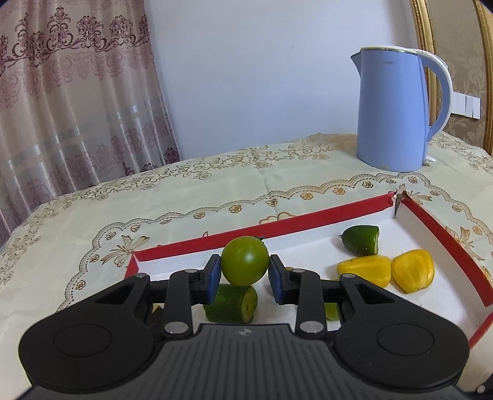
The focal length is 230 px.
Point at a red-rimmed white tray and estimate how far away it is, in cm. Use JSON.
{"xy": [307, 241], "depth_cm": 23.8}
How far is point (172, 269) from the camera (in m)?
0.23
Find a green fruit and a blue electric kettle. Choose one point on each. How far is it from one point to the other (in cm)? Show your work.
Green fruit: at (245, 256), depth ≈ 13.5 cm
Blue electric kettle: at (394, 130), depth ≈ 32.8 cm
Offset across the image ≈ 30.8 cm
Depth offset = 32.8 - 13.5 = 19.3 cm
Total distance = √(offset across the image² + depth offset²) = √(30.8² + 19.3²) = 36.3 cm
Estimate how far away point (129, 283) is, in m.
0.08
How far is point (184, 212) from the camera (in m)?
0.34
